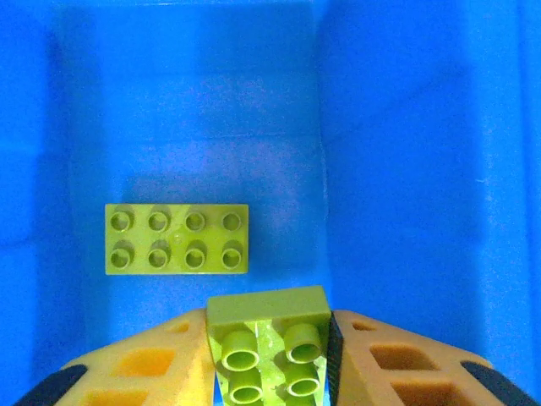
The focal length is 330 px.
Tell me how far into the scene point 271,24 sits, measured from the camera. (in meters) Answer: About 0.166 meters from the camera.
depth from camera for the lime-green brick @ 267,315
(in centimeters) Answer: Roughly 8.0 centimeters.
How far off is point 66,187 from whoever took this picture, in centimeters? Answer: Maybe 15.4 centimeters.
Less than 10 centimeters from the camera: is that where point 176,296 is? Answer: nope
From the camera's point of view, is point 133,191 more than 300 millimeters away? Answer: nope
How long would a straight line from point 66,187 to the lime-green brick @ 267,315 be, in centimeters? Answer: About 12.5 centimeters apart.
